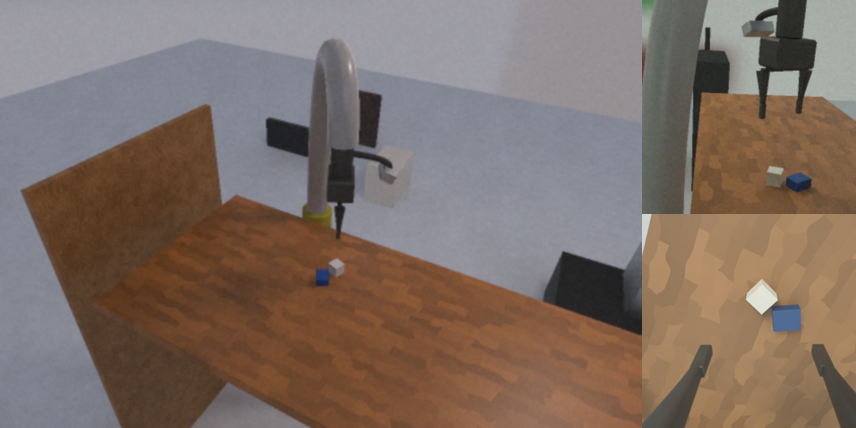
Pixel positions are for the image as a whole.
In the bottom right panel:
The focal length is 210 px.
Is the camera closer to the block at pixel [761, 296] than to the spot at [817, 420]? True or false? true
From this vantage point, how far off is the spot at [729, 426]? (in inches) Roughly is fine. 16 in
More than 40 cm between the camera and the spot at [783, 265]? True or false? false
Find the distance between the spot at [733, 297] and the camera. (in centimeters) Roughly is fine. 30 cm
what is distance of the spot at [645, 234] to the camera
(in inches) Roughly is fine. 46 in
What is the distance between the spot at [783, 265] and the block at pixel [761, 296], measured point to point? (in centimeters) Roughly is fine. 5 cm
